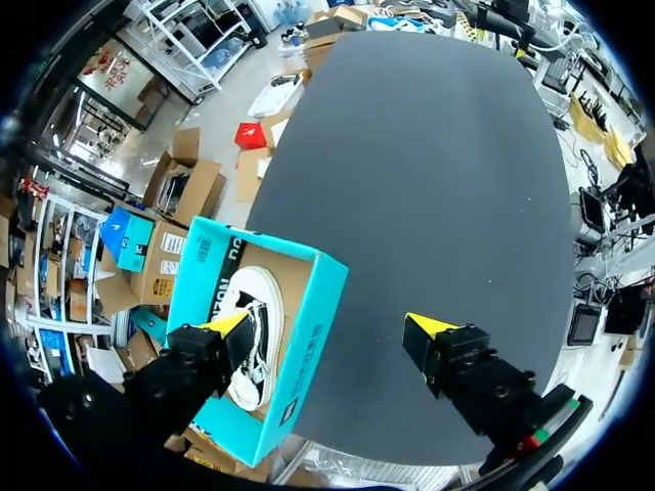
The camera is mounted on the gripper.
Q: Which lies at the greater depth: the open teal shoebox at (308, 353) or point (312, 397)?
A: Farther: point (312, 397)
Q: Which lies at the greater depth: point (164, 313) or point (467, 85)?
A: Farther: point (164, 313)
Q: Which lies at the greater depth: point (405, 138) or point (448, 350)?
A: Farther: point (405, 138)
Q: Point (279, 189) is how far from the camera, in inches?
A: Close to 16.6 inches.
Q: What's the distance from my viewpoint to point (358, 183), in inches?
A: 14.7 inches from the camera.
